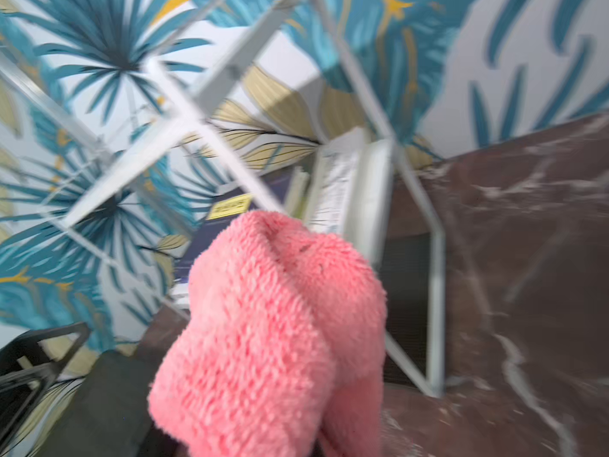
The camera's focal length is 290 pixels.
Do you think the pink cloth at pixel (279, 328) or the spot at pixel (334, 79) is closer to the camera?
It's the pink cloth at pixel (279, 328).
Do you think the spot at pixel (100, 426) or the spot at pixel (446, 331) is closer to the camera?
It's the spot at pixel (446, 331).
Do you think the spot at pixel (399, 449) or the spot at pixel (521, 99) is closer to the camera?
It's the spot at pixel (399, 449).
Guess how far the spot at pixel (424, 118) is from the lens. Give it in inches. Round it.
21 in or so.
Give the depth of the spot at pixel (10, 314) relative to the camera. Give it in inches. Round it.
It's about 23 in away.
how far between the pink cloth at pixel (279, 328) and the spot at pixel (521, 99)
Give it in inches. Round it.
The distance is about 22 in.
